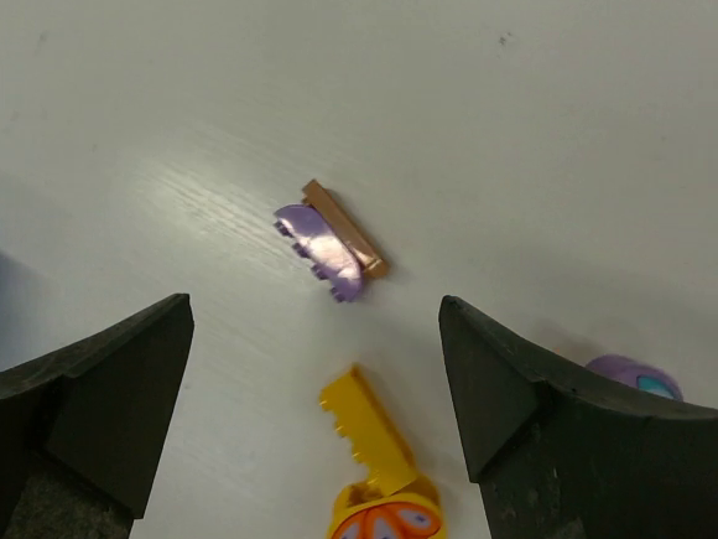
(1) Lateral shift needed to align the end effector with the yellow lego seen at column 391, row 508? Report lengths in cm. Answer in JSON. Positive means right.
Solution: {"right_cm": 3.6}
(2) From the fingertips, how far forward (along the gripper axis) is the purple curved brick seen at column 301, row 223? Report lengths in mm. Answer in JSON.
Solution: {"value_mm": 93}
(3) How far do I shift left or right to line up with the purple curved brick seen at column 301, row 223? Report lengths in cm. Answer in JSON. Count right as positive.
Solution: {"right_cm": -1.1}
